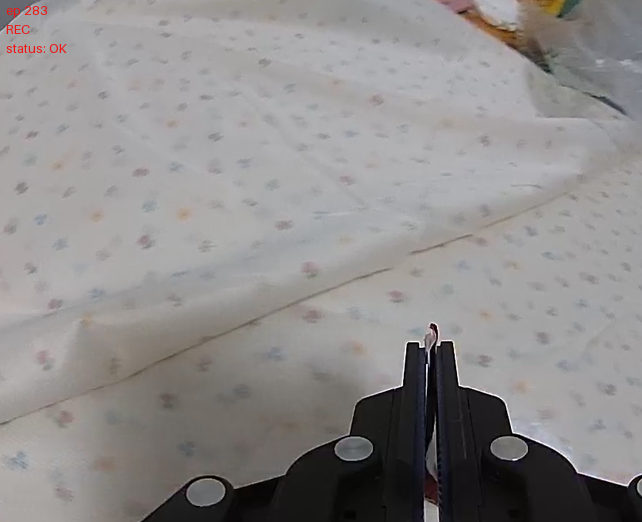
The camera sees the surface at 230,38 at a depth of 35.4 cm.
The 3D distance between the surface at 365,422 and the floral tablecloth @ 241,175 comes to 20.2 cm.
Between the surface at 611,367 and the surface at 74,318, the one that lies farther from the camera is the surface at 611,367.
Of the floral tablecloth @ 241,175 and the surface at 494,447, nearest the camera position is the surface at 494,447.
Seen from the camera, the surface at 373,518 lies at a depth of 6.9 cm.
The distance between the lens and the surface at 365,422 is 9.4 cm.
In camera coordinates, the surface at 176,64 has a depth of 32.2 cm.
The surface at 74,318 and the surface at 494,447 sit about 16.5 cm from each other.
